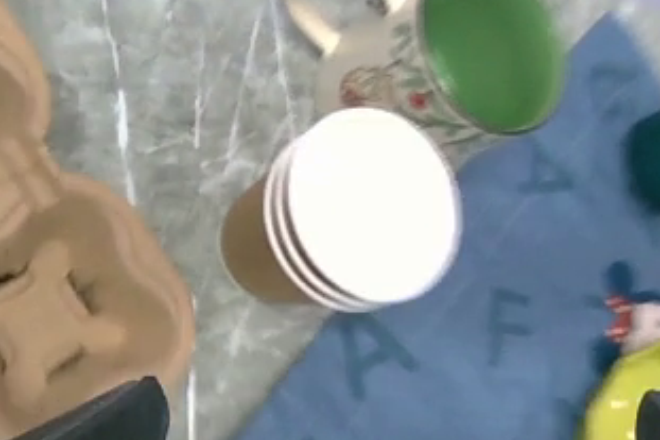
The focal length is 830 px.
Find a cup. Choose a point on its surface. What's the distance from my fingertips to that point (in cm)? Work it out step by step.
Where the fingertips would meet: at (397, 404), depth: about 14.9 cm
Cup: at (463, 54), depth: about 49.7 cm
Forward = object depth - fingertip depth = 49.7 - 14.9 = 34.8 cm
Right of the fingertips: about 2.6 cm
Down from the fingertips: about -16.8 cm
Total distance = sqrt(forward^2 + right^2 + down^2) = sqrt(34.8^2 + 2.6^2 + (-16.8)^2) = 38.7 cm
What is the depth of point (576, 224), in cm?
61.0
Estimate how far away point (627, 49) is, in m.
0.673
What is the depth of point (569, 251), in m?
0.602
